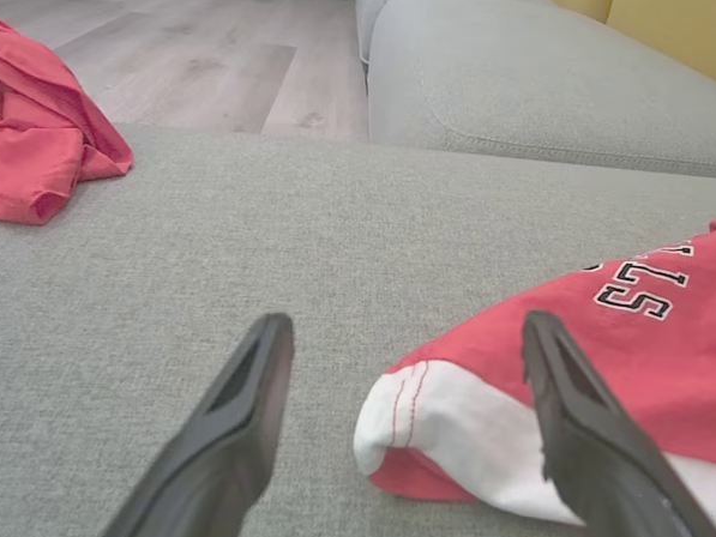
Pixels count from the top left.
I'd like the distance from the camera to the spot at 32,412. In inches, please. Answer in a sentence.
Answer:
The depth of the spot at 32,412 is 7.6 inches.
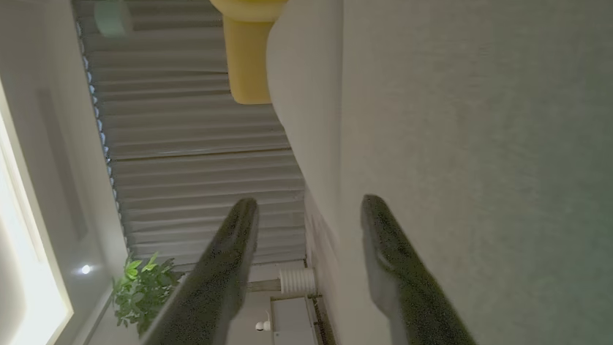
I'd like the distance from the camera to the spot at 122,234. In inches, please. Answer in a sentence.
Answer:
The depth of the spot at 122,234 is 155.2 inches.
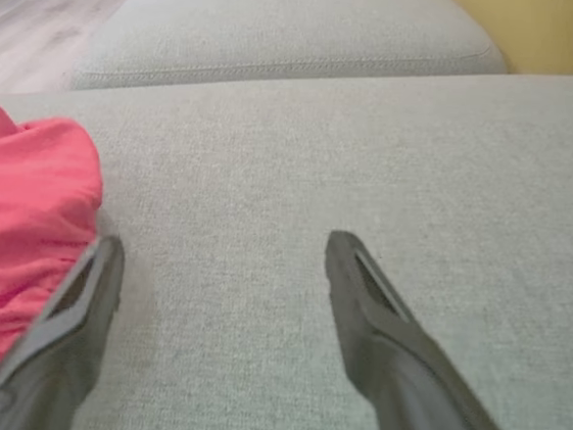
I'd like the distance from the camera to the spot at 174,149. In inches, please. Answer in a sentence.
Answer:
The depth of the spot at 174,149 is 12.1 inches.
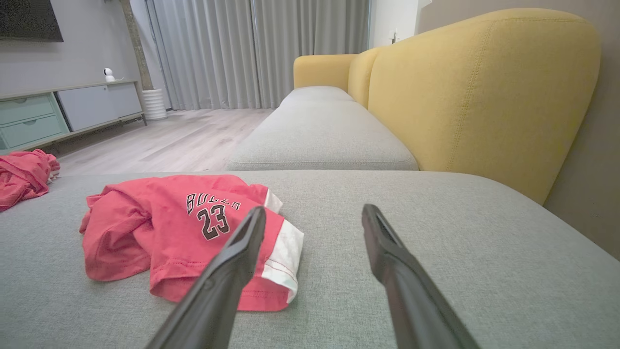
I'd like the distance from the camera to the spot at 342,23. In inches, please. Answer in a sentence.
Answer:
The depth of the spot at 342,23 is 122.1 inches.
